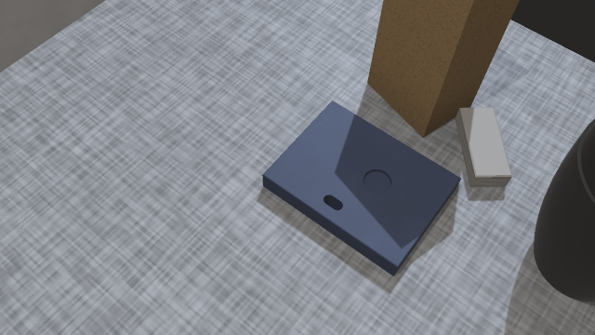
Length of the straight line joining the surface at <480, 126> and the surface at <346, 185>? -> approx. 0.10 m
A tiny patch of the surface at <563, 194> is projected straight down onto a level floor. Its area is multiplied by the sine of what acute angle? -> approx. 3°
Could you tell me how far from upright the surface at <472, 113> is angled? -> approx. 90°
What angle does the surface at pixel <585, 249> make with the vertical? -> approx. 4°
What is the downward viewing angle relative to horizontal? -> approx. 58°
